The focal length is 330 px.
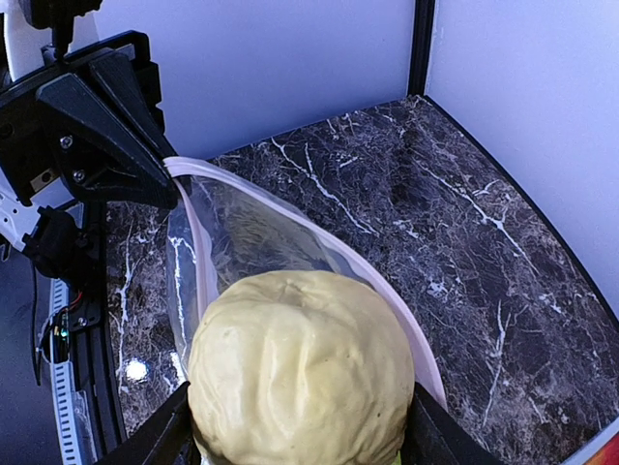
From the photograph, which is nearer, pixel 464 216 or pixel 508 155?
pixel 464 216

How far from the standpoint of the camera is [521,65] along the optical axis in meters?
0.407

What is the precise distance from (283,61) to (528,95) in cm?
43.4

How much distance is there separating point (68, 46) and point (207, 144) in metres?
0.523

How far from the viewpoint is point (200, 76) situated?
513 mm

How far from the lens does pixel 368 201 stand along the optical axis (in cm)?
51.0

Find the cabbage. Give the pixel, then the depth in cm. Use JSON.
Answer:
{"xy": [302, 381], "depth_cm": 6.5}

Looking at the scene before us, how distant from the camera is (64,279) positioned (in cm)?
42.1

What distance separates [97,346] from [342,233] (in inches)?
16.03

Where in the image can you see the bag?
(247, 243)

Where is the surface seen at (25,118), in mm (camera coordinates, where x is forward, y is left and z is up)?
(105, 121, 51)

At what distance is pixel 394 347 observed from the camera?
7.8 cm

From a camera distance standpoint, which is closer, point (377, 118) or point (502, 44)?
point (502, 44)

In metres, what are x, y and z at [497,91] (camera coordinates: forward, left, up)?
(0.483, -0.352, 0.253)

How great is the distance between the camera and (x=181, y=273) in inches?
4.91

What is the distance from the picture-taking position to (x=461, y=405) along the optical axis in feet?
1.073

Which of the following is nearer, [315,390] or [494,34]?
[315,390]

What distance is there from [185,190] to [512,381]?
426mm

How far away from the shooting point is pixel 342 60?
591 mm
